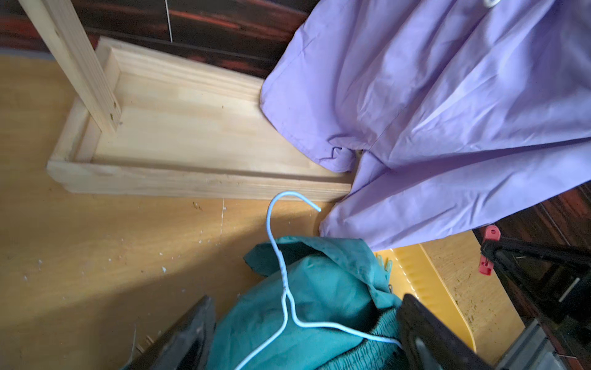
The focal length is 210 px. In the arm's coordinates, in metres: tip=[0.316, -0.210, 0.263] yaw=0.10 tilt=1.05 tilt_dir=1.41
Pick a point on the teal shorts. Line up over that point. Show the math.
Teal shorts: at (335, 279)
Where the gripper would land: (246, 311)
Offset right in the image ≈ 0.095 m
Offset up in the image ≈ 0.030 m
Image right, in the arm's axes = (cos(yaw), sin(yaw)) = (cos(0.10), sin(0.10)) = (0.995, 0.100)
Image up, in the arm's axes = (-sin(yaw), cos(yaw)) = (-0.100, 0.995)
Move = offset right × image right + offset up × image up = 0.095 × (0.995, 0.100) + 0.030 × (-0.100, 0.995) = (0.092, 0.039) m
New position = tip + move = (0.316, -0.210) + (0.092, 0.039) = (0.408, -0.171) m
Length of the move = √(0.092² + 0.039²) = 0.100 m
Lined up before moving (within 0.02 m)? 0.100 ≥ 0.02, so no
